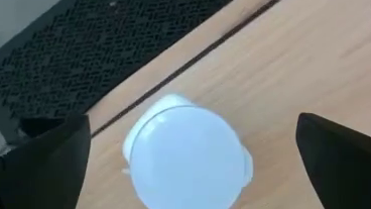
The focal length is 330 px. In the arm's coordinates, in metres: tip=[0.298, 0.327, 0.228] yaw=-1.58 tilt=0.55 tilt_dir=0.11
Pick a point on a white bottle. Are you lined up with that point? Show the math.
White bottle: at (184, 161)
Where the gripper would land: (192, 131)
Error right in the image ≈ -0.003 m
Error up in the image ≈ -0.011 m
Image right, in the arm's axes = (cos(yaw), sin(yaw)) = (cos(-1.58), sin(-1.58)) = (-0.009, -1.000)
Image up, in the arm's axes = (-sin(yaw), cos(yaw)) = (1.000, -0.009)
Move = error right × image right + error up × image up = -0.003 × (-0.009, -1.000) + (-0.011) × (1.000, -0.009) = (-0.011, 0.003) m
Goal = tip + move = (0.298, 0.327) + (-0.011, 0.003) = (0.287, 0.330) m
Length of the move = √((-0.011)² + 0.003²) = 0.011 m
Lined up (within 0.02 m)? 0.011 < 0.02, so yes
